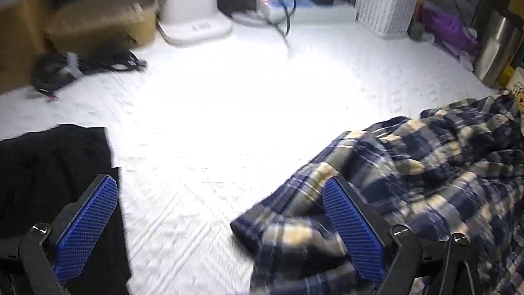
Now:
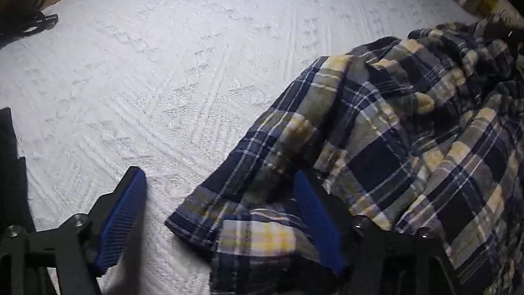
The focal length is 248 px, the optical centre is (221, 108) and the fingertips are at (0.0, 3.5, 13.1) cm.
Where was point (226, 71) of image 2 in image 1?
[280, 130]
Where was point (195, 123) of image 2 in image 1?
[255, 165]
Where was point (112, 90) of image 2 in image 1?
[195, 132]
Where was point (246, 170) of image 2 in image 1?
[288, 195]
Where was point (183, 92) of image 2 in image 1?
[249, 142]
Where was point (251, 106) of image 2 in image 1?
[295, 159]
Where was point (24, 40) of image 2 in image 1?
[116, 75]
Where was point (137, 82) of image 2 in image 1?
[214, 129]
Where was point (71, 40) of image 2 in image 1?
[159, 85]
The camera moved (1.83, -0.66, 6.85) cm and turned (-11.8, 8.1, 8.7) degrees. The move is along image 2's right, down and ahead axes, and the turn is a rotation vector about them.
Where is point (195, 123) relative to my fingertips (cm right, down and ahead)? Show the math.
Match in image 1: (255, 165)
Lens distortion: too large to triangulate
Estimated depth ≈ 14.4 cm
Right of the camera = (x - centre x) × depth / focal length = (195 - 221) × 14.4 / 248 = -1.5 cm
Down from the camera = (y - centre y) × depth / focal length = (123 - 108) × 14.4 / 248 = 0.9 cm
From the fingertips = (right, down, depth) - fingertips = (-1.5, 0.9, 14.4) - (0.0, 3.5, 13.1) = (-1.5, -2.6, 1.3) cm
Between the fingers? no
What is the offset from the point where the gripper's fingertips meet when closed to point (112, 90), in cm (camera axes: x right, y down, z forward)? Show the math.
Match in image 1: (195, 132)
Lens distortion: too large to triangulate
Estimated depth ≈ 15.6 cm
Right of the camera ≈ -7.3 cm
Down from the camera ≈ -1.2 cm
From the fingertips = (right, down, depth) - fingertips = (-7.3, -1.2, 15.6) - (0.0, 3.5, 13.1) = (-7.3, -4.7, 2.5) cm
Between the fingers? no
